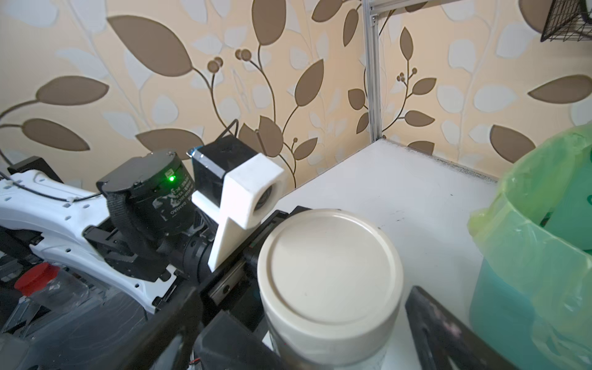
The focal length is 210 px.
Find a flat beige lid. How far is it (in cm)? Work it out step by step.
Pixel: (329, 269)
Endpoints: (260, 294), (403, 279)
Apparent size = √((403 − 260)² + (294 − 279)²) = 144 px
Real size ≈ 7.4 cm
Depth = focal length × real size / apparent size = 210 × 7.4 / 144 = 10.8 cm
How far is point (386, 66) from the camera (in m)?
0.713
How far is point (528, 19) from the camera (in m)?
0.400
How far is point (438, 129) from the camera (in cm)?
65.2
